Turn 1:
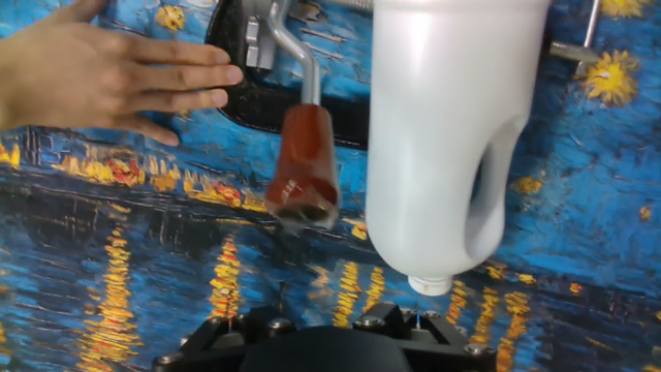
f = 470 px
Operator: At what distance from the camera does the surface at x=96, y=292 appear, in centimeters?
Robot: Around 48.2 cm.
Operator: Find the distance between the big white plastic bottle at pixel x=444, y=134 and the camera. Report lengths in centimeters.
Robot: 33.5 cm.
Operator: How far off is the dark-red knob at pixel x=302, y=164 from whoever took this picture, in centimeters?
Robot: Close to 24.6 cm.
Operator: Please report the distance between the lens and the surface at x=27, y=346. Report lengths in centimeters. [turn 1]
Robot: 49.6 cm, roughly.
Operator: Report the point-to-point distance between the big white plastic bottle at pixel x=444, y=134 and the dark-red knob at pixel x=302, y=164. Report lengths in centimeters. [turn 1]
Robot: Looks like 13.3 cm.
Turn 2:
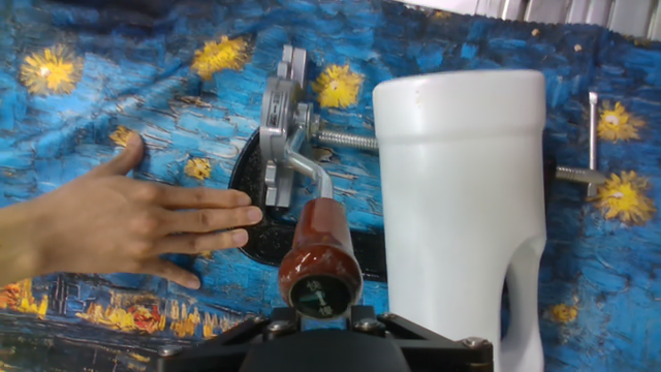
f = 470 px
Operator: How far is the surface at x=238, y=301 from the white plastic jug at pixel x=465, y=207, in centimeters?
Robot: Somewhere around 23.8 cm.
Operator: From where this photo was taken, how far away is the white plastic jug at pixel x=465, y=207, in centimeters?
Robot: Around 32.9 cm.
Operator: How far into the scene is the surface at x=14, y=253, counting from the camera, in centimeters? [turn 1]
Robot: The depth is 46.9 cm.
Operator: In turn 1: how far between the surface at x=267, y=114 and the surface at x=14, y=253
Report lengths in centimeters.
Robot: I get 29.4 cm.
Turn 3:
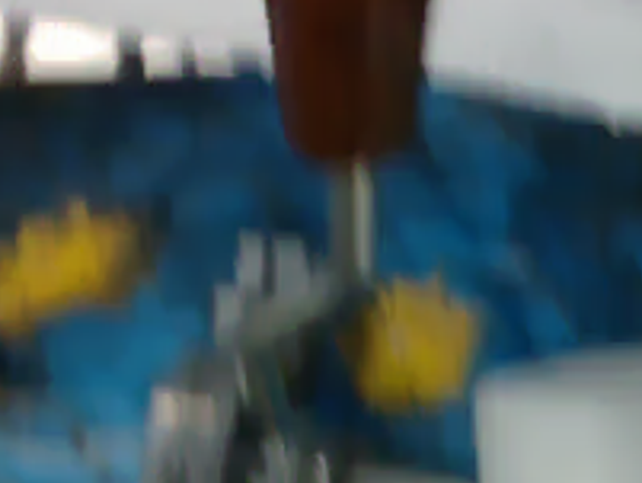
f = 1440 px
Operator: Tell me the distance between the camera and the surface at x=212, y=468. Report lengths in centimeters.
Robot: Its depth is about 45.2 cm.
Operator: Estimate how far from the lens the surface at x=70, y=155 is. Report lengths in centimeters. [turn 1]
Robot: 44.5 cm from the camera.
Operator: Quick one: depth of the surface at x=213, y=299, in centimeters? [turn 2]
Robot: 44.8 cm or so.
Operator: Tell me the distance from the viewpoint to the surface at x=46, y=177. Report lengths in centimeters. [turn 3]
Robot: It's about 52.7 cm away.
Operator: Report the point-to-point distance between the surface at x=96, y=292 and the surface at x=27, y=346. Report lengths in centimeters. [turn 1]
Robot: 10.4 cm or so.
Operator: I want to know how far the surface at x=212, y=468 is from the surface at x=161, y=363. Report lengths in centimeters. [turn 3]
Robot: Somewhere around 7.0 cm.
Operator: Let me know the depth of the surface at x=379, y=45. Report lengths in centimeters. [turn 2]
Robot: Estimated at 45.2 cm.
